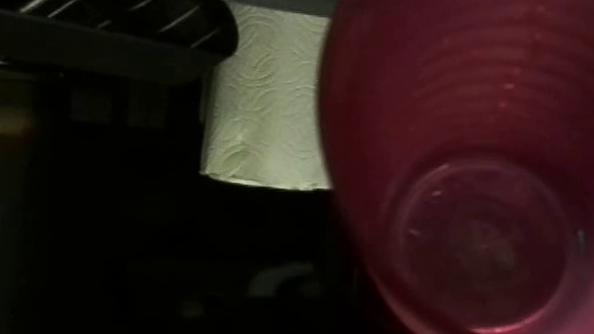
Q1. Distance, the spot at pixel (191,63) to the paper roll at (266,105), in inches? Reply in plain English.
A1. The direct distance between the spot at pixel (191,63) and the paper roll at (266,105) works out to 13.1 in.

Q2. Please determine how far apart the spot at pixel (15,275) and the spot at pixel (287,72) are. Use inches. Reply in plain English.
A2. Going straight from the spot at pixel (15,275) to the spot at pixel (287,72) covers 42.9 in.

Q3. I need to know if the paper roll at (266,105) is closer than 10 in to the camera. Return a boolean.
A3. false

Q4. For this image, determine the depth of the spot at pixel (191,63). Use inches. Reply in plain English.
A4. Along the camera's viewing axis, the spot at pixel (191,63) is 12.2 in out.

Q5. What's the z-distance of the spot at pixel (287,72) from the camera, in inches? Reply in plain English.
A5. The scene depth at the spot at pixel (287,72) is 25.1 in.

